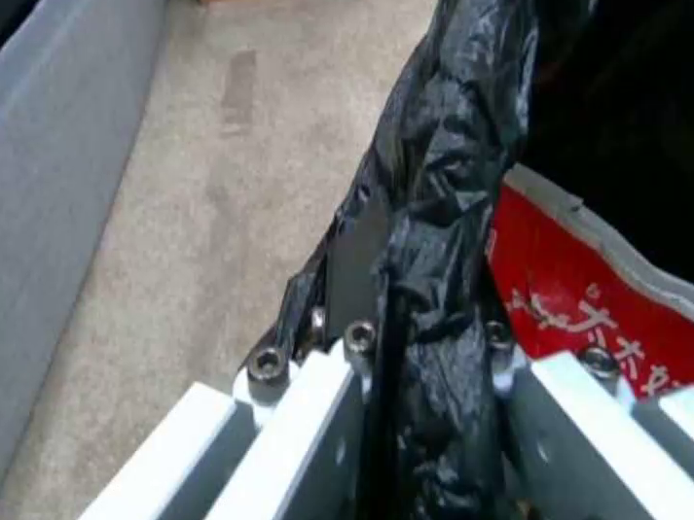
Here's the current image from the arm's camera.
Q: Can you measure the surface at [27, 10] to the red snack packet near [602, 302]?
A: 60.6 centimetres.
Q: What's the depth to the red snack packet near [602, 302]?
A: 23.4 centimetres.
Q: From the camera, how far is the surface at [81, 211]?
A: 53.0 centimetres.
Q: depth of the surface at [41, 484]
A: 40.2 centimetres.
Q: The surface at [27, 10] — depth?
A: 51.9 centimetres.
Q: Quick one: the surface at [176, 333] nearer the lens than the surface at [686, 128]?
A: No.
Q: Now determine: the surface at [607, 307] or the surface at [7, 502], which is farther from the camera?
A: The surface at [7, 502].
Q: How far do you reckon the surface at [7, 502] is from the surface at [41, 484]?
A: 2.5 centimetres.
